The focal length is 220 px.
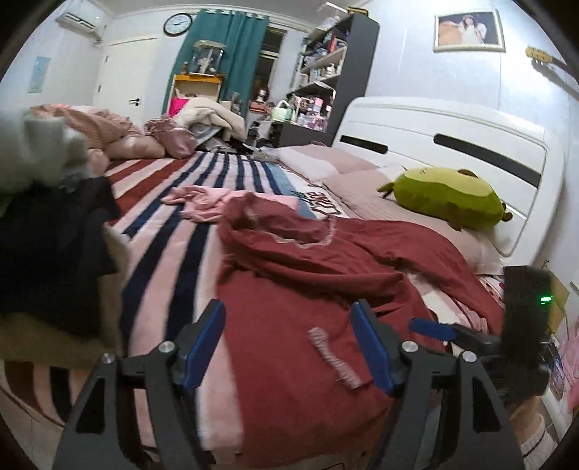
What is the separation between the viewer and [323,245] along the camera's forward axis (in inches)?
17.46

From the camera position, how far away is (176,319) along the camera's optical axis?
0.701 ft

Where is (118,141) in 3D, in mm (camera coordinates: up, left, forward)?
(459, 757, 697)

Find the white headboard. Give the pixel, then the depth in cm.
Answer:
(445, 144), 70.1 cm

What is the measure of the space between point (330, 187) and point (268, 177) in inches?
10.57

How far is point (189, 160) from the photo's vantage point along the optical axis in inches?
37.76

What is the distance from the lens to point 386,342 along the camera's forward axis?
7.7 centimetres

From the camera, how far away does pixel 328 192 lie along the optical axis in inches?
34.13

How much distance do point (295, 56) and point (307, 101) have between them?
1.192 metres

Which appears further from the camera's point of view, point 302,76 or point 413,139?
point 302,76

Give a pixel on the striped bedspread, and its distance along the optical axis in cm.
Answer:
(170,231), 37.4 cm

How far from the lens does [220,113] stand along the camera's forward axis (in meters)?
1.597

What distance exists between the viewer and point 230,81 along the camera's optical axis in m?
2.257

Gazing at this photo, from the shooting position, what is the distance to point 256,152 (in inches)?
50.48

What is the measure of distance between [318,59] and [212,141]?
4.574ft

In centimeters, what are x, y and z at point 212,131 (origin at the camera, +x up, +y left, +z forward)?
(96.2, 64.6, 163.8)

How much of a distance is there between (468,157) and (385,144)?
0.523 meters

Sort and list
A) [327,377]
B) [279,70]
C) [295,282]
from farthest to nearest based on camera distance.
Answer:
[279,70], [295,282], [327,377]

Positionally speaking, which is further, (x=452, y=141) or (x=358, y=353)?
(x=452, y=141)
